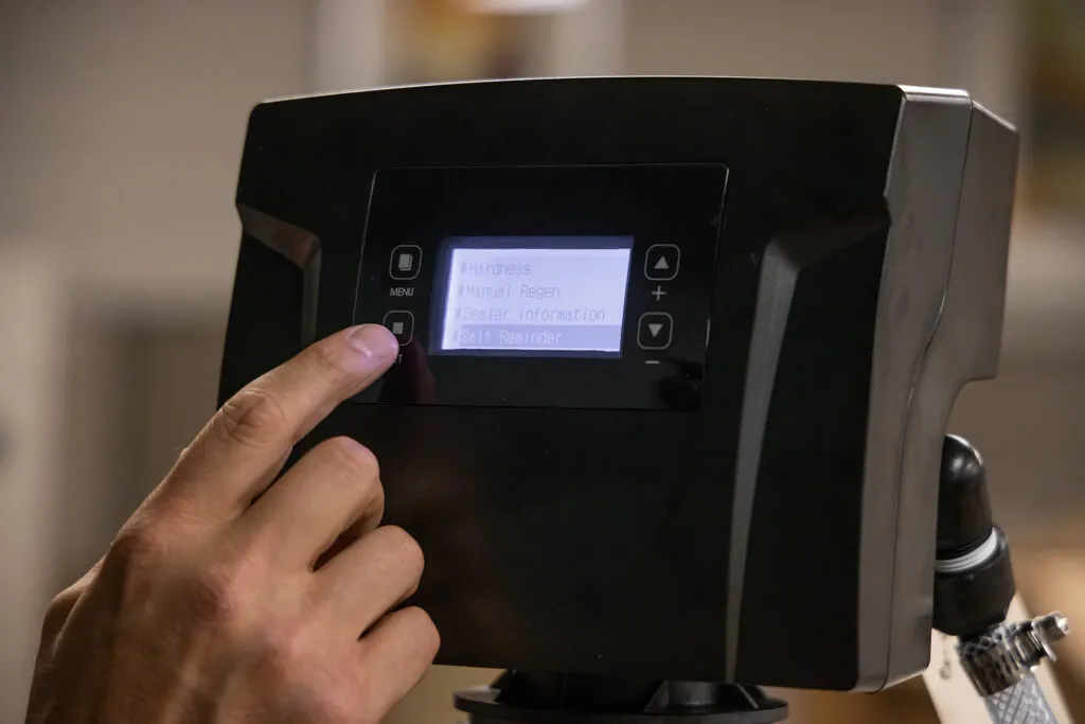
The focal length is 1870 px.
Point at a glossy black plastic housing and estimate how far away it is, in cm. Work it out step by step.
Position in the image: (774, 382)
Opposite edges: (236, 284), (942, 425)
Size in pixels = √((942 - 236)² + (425 - 284)²) = 720 px
Actual size ≈ 19.1 cm
Distance = focal length · actual size / size in pixels = 1870 · 19.1 / 720 = 49.6 cm
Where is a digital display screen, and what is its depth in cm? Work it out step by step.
Position in the image: (535, 296)
Opposite edges: (444, 300), (624, 290)
Size in pixels = √((624 - 444)² + (300 - 290)²) = 180 px
Actual size ≈ 4.9 cm
Distance = focal length · actual size / size in pixels = 1870 · 4.9 / 180 = 50.9 cm
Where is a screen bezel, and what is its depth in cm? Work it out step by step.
Position in the image: (552, 216)
Opposite edges: (357, 287), (715, 275)
Size in pixels = √((715 - 357)² + (287 - 275)²) = 358 px
Actual size ≈ 9.8 cm
Distance = focal length · actual size / size in pixels = 1870 · 9.8 / 358 = 51.2 cm
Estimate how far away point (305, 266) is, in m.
0.549
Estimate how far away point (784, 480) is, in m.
0.485
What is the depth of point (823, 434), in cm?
48.3
